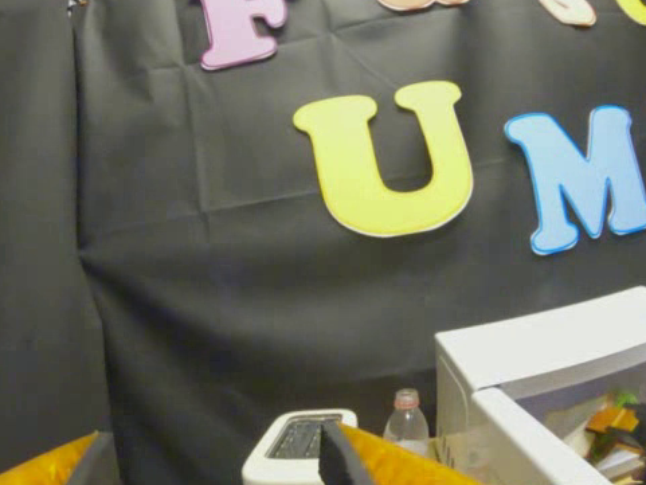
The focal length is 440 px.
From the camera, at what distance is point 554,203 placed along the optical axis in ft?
2.700

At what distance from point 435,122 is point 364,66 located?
209mm

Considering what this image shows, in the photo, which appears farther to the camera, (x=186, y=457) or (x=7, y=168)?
(x=186, y=457)

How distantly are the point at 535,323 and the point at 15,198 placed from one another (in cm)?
95.7

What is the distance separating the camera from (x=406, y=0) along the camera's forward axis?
2.892ft

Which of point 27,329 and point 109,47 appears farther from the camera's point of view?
point 109,47

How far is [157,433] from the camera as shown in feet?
2.618

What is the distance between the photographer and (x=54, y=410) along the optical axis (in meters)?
0.600

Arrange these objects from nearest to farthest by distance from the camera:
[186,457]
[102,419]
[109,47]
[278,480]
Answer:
[278,480] → [102,419] → [186,457] → [109,47]

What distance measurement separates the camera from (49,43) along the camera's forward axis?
793 millimetres

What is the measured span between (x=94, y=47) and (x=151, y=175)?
0.487 meters

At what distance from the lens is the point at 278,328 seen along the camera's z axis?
0.804 m

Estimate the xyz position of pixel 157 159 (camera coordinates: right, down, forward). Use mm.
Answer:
(-344, -204, 845)

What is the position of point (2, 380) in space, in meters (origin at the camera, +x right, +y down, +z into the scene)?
(-0.494, 0.262, 0.510)

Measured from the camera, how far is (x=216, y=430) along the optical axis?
0.804m

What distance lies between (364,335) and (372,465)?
70.1 cm

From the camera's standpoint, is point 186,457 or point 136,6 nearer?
point 186,457

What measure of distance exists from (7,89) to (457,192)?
934 mm

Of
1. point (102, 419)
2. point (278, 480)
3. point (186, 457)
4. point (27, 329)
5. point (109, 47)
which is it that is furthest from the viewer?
point (109, 47)

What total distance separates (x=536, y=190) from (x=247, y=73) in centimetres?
68.6

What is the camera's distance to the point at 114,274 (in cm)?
80.5

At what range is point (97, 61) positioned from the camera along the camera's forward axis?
896 millimetres

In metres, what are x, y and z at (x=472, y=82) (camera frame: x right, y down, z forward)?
(0.348, -0.383, 0.848)
